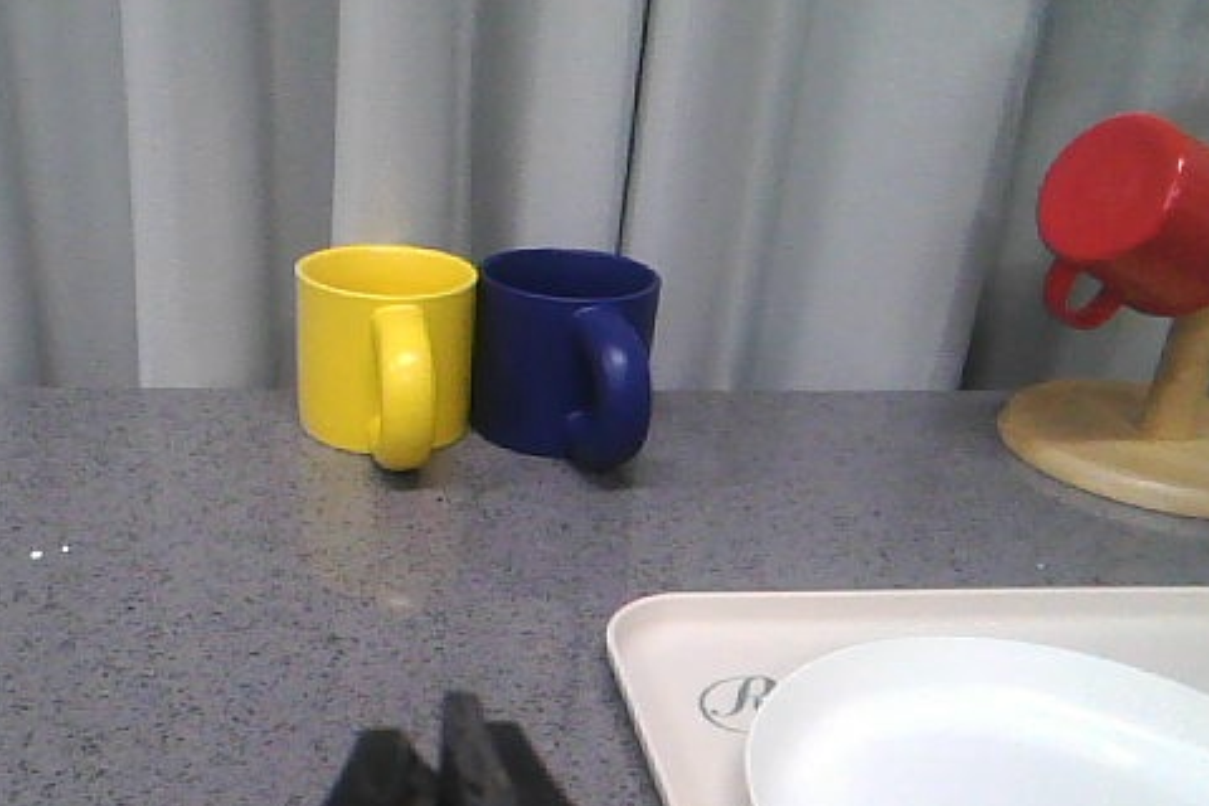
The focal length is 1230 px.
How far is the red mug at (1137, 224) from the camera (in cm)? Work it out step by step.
Real size ≈ 8.2 cm
Endpoints: (1137, 114), (1137, 308)
Size in pixels = 308 − 114 = 194 px
Distance from the camera = focal length × real size ÷ size in pixels = 1230 × 8.2 ÷ 194 = 52.0 cm
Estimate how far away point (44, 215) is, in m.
0.652
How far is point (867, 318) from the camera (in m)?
0.679
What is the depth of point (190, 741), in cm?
39.8
